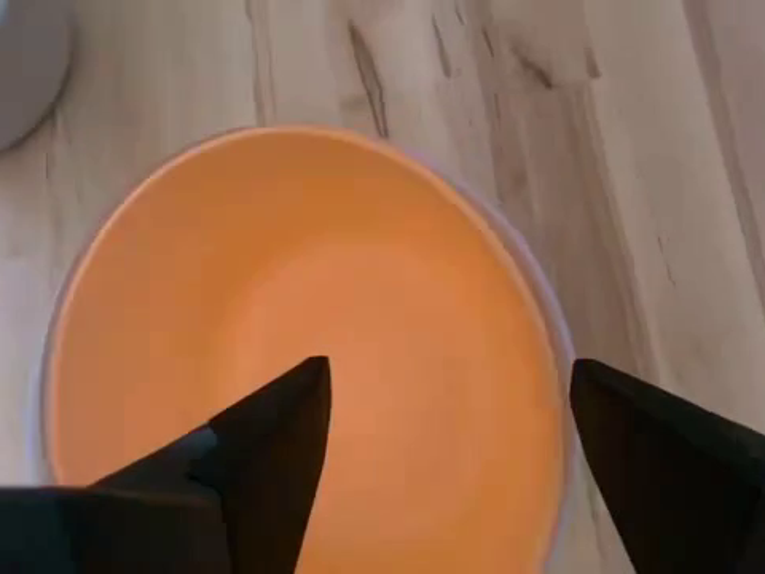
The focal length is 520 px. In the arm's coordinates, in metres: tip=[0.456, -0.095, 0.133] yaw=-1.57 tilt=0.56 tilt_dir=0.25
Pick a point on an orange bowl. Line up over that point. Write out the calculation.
Orange bowl: pixel (294, 247)
Spot straight below the gripper: (477, 387)
Offset right in the image ≈ -0.073 m
Offset up in the image ≈ 0.058 m
Image right, in the arm's axes = (cos(yaw), sin(yaw)) = (cos(-1.57), sin(-1.57)) = (0.001, -1.000)
Image up, in the arm's axes = (-sin(yaw), cos(yaw)) = (1.000, 0.001)
Move = offset right × image right + offset up × image up = -0.073 × (0.001, -1.000) + 0.058 × (1.000, 0.001) = (0.058, 0.073) m
New position = tip + move = (0.456, -0.095) + (0.058, 0.073) = (0.514, -0.022) m
Length of the move = √(0.058² + 0.073²) = 0.093 m
Lined up before the move (within 0.02 m)? 0.093 ≥ 0.02, so no
